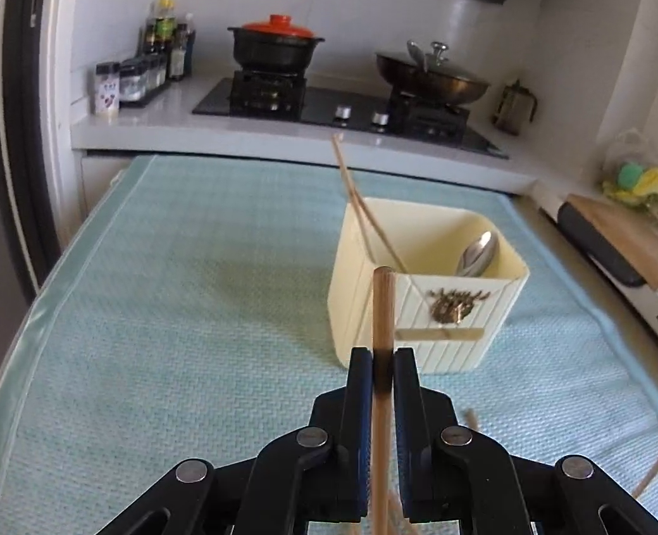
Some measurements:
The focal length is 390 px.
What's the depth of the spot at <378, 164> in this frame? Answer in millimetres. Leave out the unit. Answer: 747
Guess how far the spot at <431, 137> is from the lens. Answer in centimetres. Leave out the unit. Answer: 87.7
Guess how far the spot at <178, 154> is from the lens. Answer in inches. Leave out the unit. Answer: 27.2
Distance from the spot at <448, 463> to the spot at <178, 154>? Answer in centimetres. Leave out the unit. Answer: 74.2
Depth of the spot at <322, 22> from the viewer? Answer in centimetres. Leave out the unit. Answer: 104.9
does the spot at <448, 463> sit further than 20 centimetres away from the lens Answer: no
